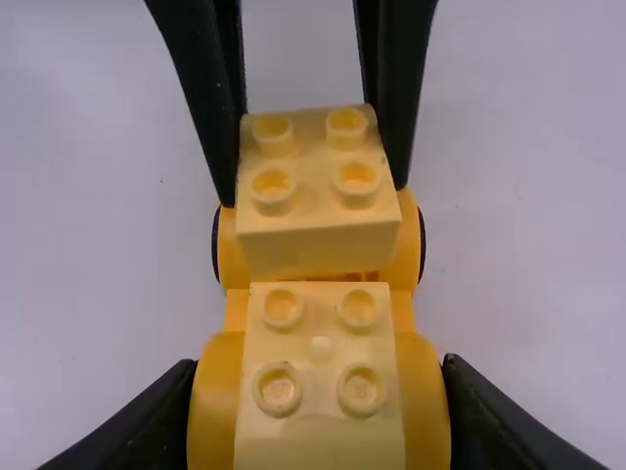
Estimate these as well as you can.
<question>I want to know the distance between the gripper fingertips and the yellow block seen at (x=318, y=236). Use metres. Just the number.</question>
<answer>0.039</answer>
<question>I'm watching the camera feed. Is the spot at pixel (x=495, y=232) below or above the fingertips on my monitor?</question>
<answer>Above</answer>
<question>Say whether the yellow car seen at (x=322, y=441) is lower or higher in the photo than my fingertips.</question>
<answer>Lower</answer>
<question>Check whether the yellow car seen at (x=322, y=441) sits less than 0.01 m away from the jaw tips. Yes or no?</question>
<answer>No</answer>
